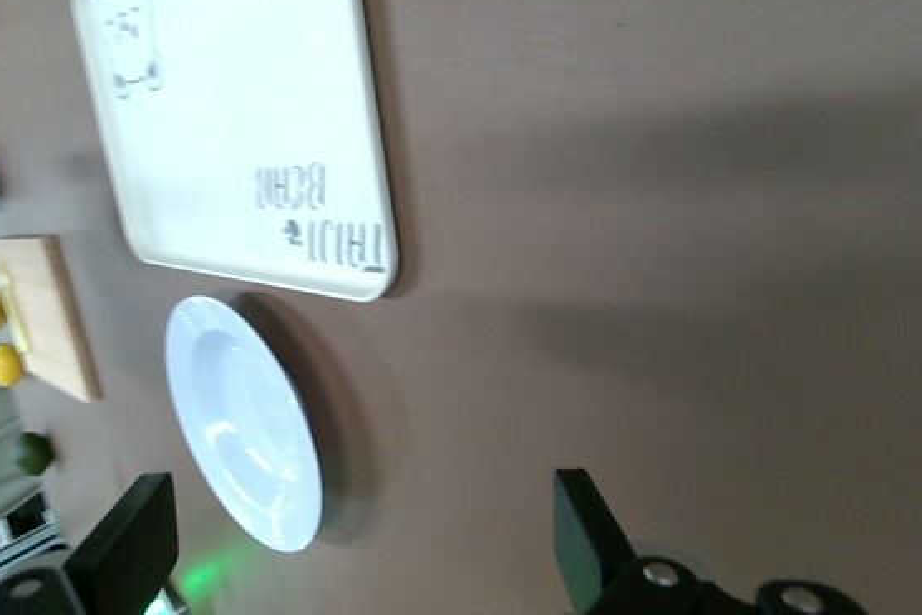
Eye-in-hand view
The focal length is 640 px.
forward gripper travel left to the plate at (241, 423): 39.3 cm.
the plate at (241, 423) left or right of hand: Left.
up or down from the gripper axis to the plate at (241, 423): Down.
